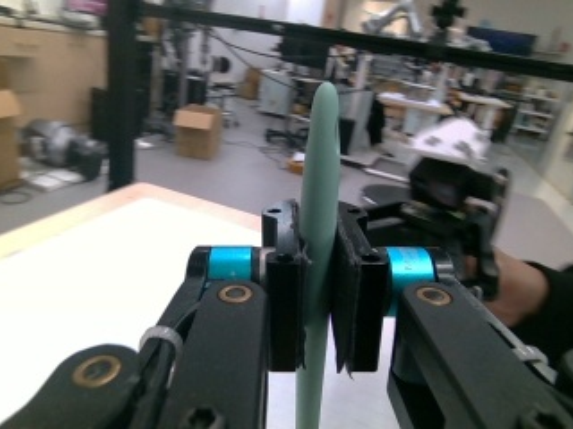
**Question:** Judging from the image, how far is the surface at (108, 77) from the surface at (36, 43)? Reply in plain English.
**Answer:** Somewhere around 1.55 metres.

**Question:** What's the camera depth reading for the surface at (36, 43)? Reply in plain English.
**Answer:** Around 2.38 metres.

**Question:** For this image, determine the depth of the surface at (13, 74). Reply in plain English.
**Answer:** About 2.32 metres.

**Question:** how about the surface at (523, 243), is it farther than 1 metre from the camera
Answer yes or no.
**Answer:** yes

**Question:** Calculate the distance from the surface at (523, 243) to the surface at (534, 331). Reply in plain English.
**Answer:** About 2.55 metres apart.

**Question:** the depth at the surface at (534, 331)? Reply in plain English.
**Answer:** 0.34 metres or so.

